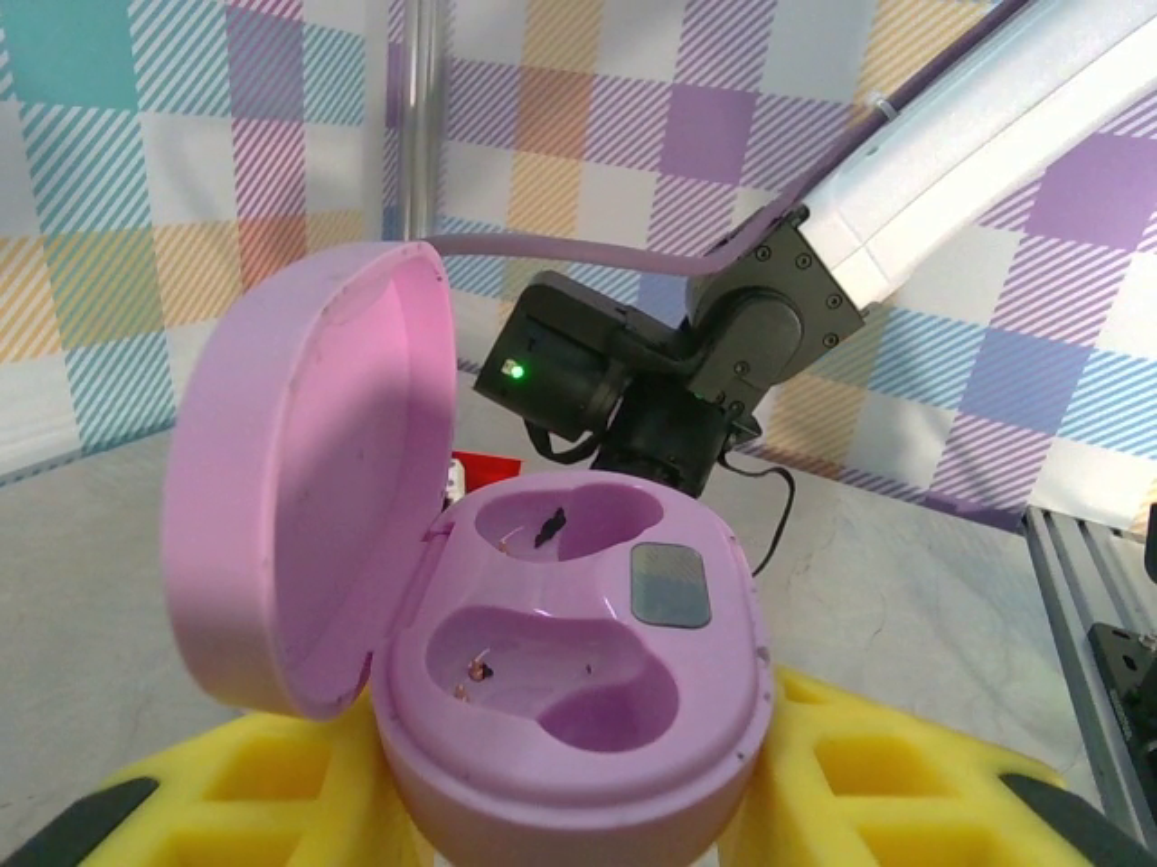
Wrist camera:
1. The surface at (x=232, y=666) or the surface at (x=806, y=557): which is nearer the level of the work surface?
The surface at (x=806, y=557).
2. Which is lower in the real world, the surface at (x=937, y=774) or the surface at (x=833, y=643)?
The surface at (x=833, y=643).
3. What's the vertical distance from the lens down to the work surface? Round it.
29 centimeters.
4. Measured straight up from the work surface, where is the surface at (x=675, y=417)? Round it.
16 centimeters.
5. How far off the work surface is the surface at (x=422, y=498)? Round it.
24 centimeters.
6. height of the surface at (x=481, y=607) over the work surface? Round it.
24 centimeters.
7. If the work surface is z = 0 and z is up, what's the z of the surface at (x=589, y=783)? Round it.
24 centimeters.
